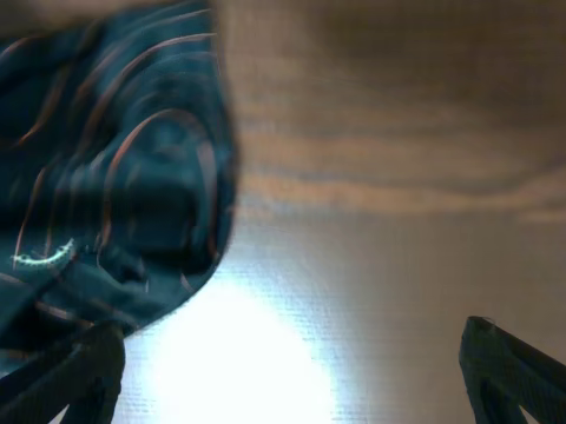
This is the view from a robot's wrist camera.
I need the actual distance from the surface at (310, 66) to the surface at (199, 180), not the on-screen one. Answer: 0.089 meters
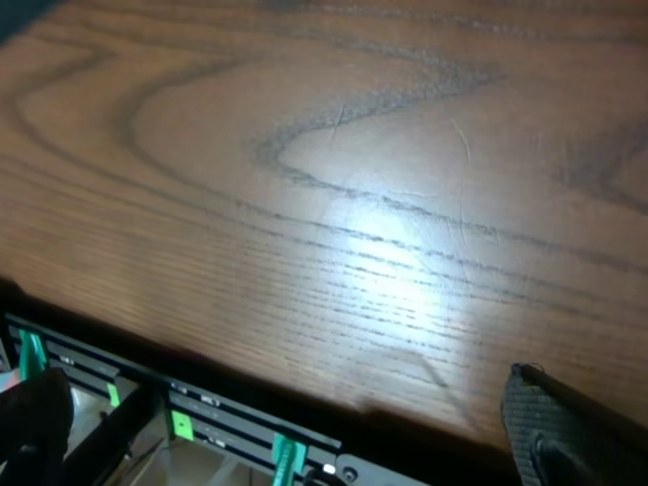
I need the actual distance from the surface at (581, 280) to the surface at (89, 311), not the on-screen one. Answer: 0.327 meters
